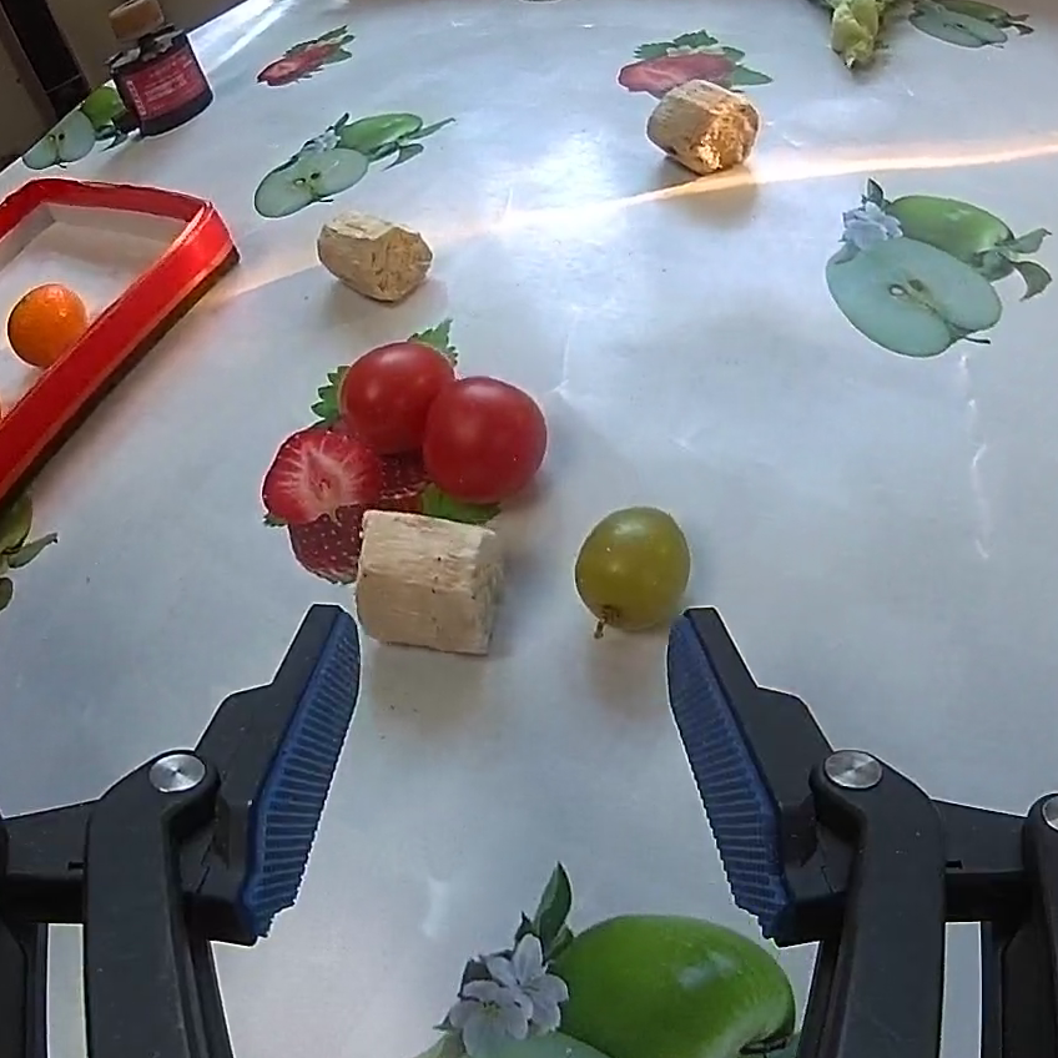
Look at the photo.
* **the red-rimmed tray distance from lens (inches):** 11.1
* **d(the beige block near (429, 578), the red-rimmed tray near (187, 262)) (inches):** 7.5
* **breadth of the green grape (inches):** 1.0
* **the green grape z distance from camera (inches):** 6.4
